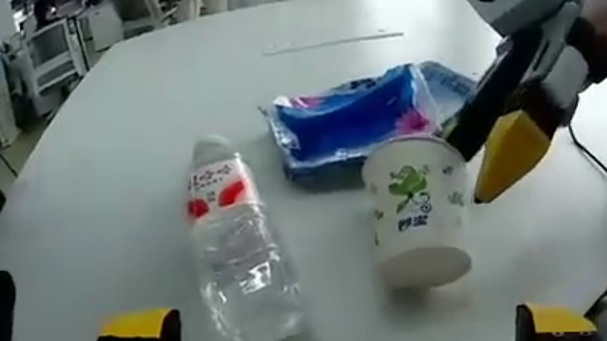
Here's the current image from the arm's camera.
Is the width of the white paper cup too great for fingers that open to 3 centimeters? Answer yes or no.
yes
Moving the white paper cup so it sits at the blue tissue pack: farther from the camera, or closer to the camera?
farther
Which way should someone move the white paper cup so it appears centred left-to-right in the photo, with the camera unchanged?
left
